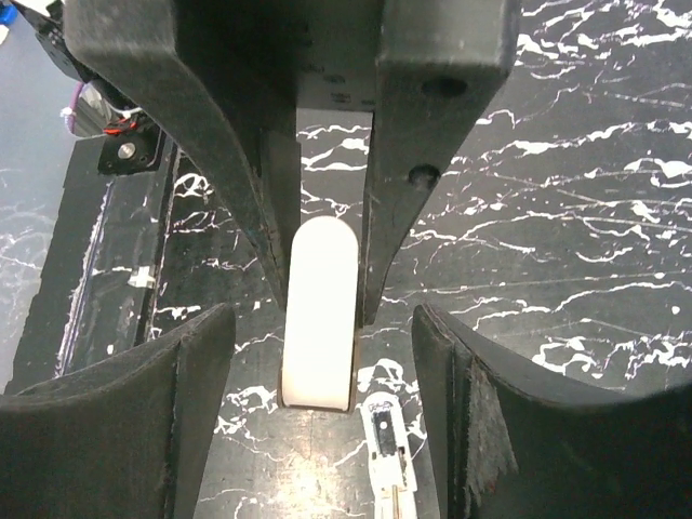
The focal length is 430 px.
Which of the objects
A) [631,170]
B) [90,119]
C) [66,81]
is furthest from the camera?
[66,81]

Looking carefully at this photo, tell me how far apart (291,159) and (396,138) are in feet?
0.203

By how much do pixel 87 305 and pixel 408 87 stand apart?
0.413 meters

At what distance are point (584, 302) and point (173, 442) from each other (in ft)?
1.009

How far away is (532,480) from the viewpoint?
0.065m

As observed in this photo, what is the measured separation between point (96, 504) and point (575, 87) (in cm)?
45.5

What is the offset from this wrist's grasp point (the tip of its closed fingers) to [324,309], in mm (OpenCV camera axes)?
(1, -2, -12)

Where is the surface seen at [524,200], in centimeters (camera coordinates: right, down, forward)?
(14.9, -5.2, 35.3)

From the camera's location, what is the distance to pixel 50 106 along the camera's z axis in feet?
1.702

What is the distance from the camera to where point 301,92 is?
5.16 inches

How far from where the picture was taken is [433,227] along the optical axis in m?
0.358

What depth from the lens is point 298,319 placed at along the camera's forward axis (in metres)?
0.138

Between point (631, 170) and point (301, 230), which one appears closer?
point (301, 230)

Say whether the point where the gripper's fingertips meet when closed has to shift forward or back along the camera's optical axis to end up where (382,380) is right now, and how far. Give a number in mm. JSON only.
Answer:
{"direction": "forward", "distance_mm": 167}

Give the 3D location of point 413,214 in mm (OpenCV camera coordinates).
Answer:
(18, -13, 117)

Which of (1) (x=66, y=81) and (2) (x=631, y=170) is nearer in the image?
(2) (x=631, y=170)

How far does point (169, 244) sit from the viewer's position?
400 mm

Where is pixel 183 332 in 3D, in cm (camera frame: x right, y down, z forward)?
(-4.2, 1.8, 11.0)

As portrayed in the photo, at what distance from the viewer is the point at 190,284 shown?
0.379 meters

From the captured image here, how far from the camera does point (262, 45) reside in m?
0.095

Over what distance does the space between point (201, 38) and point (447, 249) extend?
0.293 metres

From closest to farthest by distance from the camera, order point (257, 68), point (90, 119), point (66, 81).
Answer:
point (257, 68), point (90, 119), point (66, 81)

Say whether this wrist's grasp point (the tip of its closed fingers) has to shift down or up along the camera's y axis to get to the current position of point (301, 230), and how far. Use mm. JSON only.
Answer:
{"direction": "up", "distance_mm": 27}

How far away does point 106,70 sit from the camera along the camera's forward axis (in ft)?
0.252

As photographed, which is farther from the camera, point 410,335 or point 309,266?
point 410,335

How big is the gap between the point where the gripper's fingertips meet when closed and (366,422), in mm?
186

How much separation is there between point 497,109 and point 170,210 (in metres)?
0.330
